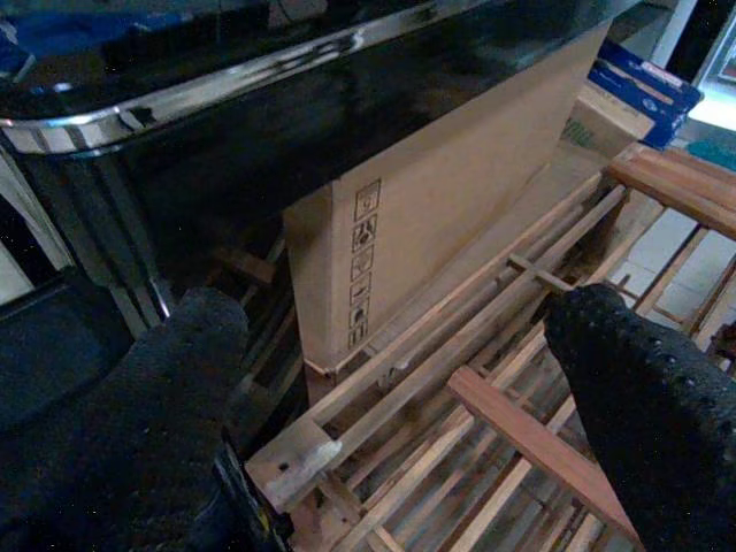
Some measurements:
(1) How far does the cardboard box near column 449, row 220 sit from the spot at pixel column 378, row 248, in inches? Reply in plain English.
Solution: They're about 4.1 in apart.
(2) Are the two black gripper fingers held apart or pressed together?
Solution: Held apart
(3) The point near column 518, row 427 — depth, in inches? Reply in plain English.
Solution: 11.3 in or so.
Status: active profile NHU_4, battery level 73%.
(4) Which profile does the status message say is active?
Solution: The active profile is NHU_4.
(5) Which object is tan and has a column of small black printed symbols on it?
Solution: A cardboard box
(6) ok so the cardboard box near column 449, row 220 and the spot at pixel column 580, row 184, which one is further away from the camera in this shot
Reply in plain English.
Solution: The more distant is the spot at pixel column 580, row 184.
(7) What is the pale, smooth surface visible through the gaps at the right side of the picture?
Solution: It is a light-coloured tiled floor.
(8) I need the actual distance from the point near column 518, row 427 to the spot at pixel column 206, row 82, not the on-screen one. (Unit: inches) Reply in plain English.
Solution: My estimate is 10.0 in.
